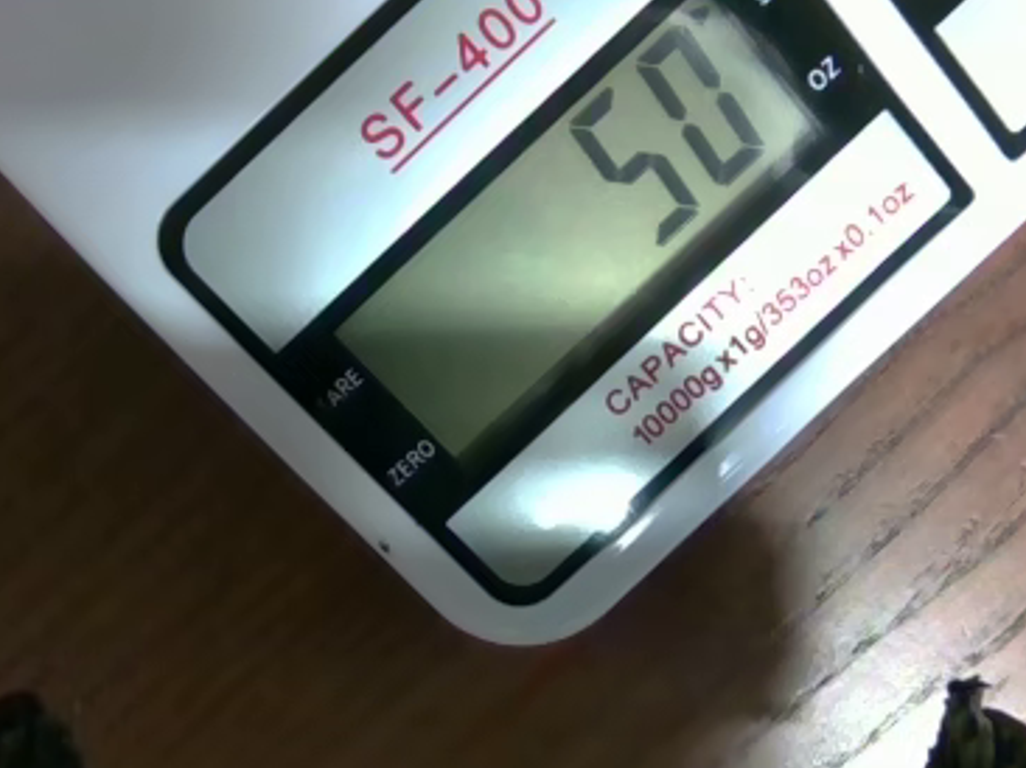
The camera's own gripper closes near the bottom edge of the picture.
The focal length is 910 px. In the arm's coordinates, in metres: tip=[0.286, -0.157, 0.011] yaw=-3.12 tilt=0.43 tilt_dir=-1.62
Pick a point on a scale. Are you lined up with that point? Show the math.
Scale: at (531, 197)
Spot straight below the gripper: (495, 698)
Gap right in the picture ~ 0.002 m
Gap up in the picture ~ 0.059 m
Picture right, in the arm's axes = (cos(yaw), sin(yaw)) = (cos(-3.12), sin(-3.12)) = (-1.000, -0.022)
Picture up, in the arm's axes = (-sin(yaw), cos(yaw)) = (0.022, -1.000)
Move = gap right * picture right + gap up * picture up = 0.002 * (-1.000, -0.022) + 0.059 * (0.022, -1.000) = (-0.001, -0.059) m
Goal = tip + move = (0.286, -0.157) + (-0.001, -0.059) = (0.285, -0.216) m
Length of the move = sqrt((-0.001)**2 + (-0.059)**2) = 0.059 m
Lined up (within 0.02 m)? 0.059 >= 0.02, so no
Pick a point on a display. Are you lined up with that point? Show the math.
Display: at (691, 127)
Spot straight below the gripper: (495, 698)
Gap right in the picture ~ 0.019 m
Gap up in the picture ~ 0.067 m
Picture right, in the arm's axes = (cos(yaw), sin(yaw)) = (cos(-3.12), sin(-3.12)) = (-1.000, -0.022)
Picture up, in the arm's axes = (-sin(yaw), cos(yaw)) = (0.022, -1.000)
Move = gap right * picture right + gap up * picture up = 0.019 * (-1.000, -0.022) + 0.067 * (0.022, -1.000) = (-0.018, -0.067) m
Goal = tip + move = (0.286, -0.157) + (-0.018, -0.067) = (0.268, -0.224) m
Length of the move = sqrt((-0.018)**2 + (-0.067)**2) = 0.069 m
Lined up (within 0.02 m)? 0.069 >= 0.02, so no
